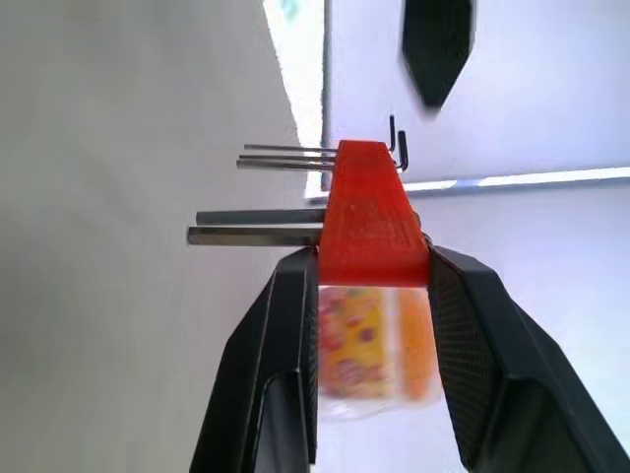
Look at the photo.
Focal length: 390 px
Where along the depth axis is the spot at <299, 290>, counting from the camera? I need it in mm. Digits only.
76

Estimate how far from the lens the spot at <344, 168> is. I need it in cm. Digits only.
12.2

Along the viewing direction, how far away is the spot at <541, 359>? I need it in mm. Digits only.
62

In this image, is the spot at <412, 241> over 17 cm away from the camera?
nope

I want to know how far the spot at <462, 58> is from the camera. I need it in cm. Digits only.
13.7

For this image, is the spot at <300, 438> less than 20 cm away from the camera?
yep

